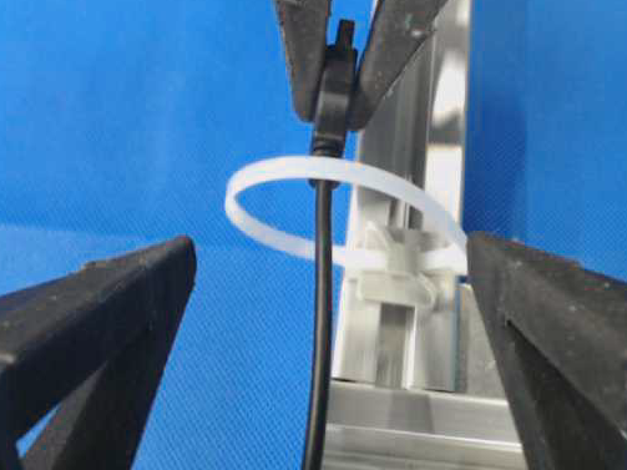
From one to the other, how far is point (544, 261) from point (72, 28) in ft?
0.678

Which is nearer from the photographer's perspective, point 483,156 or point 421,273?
point 421,273

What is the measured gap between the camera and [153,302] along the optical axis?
12.8cm

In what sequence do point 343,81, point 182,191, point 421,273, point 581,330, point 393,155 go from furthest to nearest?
1. point 182,191
2. point 393,155
3. point 421,273
4. point 343,81
5. point 581,330

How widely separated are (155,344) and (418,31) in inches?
3.02

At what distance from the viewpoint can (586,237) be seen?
23.5 cm

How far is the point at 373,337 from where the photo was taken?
19.4cm

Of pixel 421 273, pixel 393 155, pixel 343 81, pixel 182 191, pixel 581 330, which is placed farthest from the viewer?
pixel 182 191

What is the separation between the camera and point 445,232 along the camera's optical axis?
180 millimetres

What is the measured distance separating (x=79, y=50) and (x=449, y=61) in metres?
0.124

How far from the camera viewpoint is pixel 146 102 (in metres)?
0.261

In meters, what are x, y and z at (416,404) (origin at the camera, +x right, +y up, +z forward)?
(0.024, -0.039, 0.187)

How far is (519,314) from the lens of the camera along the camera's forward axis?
122 mm

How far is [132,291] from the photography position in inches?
4.60

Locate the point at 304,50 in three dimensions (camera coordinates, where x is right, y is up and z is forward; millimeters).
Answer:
(-2, 37, 162)

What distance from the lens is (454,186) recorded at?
211 mm

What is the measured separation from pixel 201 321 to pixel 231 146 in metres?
0.058

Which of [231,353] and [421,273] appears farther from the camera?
[231,353]

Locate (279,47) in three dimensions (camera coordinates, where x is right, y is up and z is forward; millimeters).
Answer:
(-11, 62, 268)

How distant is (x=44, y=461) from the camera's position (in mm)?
105

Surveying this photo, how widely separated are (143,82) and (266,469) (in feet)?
0.426

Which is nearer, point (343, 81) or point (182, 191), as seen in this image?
point (343, 81)

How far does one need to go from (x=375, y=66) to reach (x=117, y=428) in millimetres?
88
